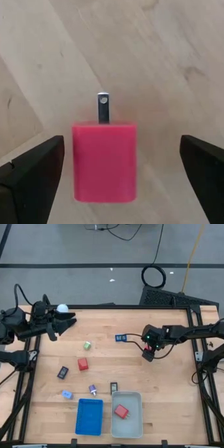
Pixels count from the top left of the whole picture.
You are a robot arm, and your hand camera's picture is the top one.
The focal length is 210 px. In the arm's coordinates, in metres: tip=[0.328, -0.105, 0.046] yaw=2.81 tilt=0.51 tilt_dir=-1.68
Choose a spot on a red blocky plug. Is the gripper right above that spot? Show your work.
Red blocky plug: pixel (105, 161)
Going straight down, the gripper lands at: (121, 143)
Error right in the picture ~ -0.008 m
Error up in the picture ~ -0.009 m
Picture right, in the arm's axes = (cos(yaw), sin(yaw)) = (cos(2.81), sin(2.81)) = (-0.946, 0.326)
Picture up, in the arm's axes = (-sin(yaw), cos(yaw)) = (-0.326, -0.946)
Move = error right * picture right + error up * picture up = -0.008 * (-0.946, 0.326) + (-0.009) * (-0.326, -0.946) = (0.011, 0.006) m
Goal = tip + move = (0.328, -0.105) + (0.011, 0.006) = (0.339, -0.099) m
Distance to move = sqrt(0.011**2 + 0.006**2) = 0.013 m
Lined up (within 0.02 m)? 0.013 < 0.02, so yes
